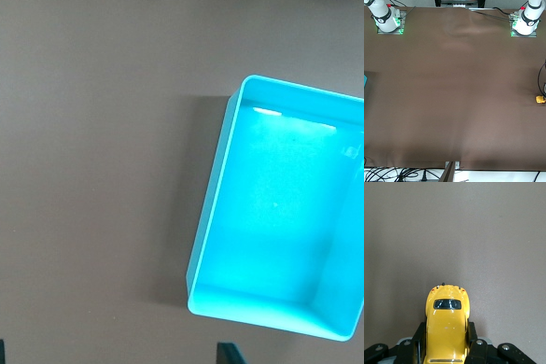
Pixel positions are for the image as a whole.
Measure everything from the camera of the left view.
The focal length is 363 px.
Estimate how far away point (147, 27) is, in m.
0.521
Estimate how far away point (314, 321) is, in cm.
55.0
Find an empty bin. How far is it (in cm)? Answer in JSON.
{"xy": [210, 218], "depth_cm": 48.3}
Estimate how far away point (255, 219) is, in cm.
57.7
